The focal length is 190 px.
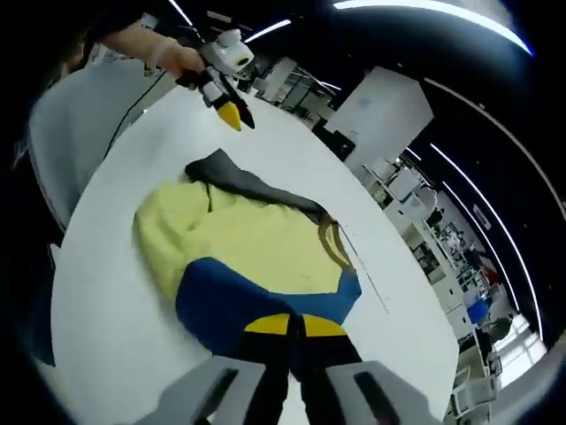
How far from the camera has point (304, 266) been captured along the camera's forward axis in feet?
0.969

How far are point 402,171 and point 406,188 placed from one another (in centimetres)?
23.8

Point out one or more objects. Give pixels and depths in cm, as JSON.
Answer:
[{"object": "garment", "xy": [256, 243], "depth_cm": 26.2}]

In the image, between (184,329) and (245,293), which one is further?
(184,329)

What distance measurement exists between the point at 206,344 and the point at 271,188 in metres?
0.312

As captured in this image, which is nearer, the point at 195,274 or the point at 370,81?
the point at 195,274

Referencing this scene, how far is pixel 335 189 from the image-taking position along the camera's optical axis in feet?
2.290

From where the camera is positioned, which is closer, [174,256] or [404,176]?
[174,256]

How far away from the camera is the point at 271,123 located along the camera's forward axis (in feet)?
2.970

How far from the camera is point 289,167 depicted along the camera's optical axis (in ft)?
1.855

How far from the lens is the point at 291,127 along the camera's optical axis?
1.139m

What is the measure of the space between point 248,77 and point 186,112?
15.645 feet

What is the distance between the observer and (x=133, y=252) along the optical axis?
149 mm

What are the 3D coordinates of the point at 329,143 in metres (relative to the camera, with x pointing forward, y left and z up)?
(2.653, -0.553, 1.281)

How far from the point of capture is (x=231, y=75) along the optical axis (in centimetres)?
24.9

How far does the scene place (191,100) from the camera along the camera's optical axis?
21.11 inches

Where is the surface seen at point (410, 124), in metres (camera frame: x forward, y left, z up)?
(2.396, -2.019, 1.764)

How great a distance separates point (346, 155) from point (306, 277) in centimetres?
271.4
